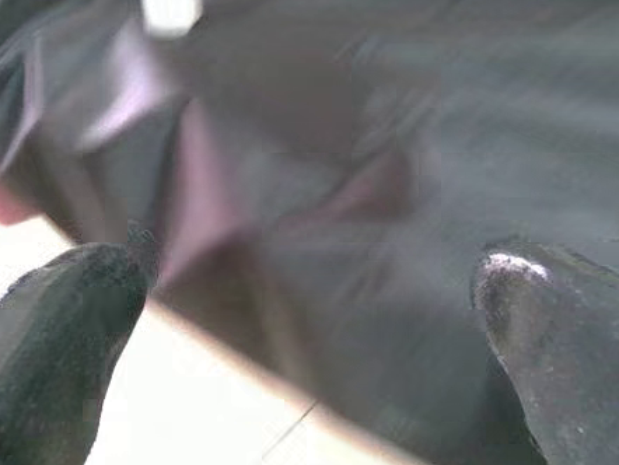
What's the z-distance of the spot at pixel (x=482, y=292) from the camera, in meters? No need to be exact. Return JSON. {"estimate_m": 0.10}
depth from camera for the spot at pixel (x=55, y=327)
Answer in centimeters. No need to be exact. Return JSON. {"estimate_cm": 7}
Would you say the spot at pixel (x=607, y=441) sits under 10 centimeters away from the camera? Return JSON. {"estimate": true}
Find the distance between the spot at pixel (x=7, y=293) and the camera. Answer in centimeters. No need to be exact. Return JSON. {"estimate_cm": 7}
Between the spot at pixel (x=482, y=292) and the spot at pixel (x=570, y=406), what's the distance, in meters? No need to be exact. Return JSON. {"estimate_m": 0.03}
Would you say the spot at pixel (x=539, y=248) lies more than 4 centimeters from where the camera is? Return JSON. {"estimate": true}
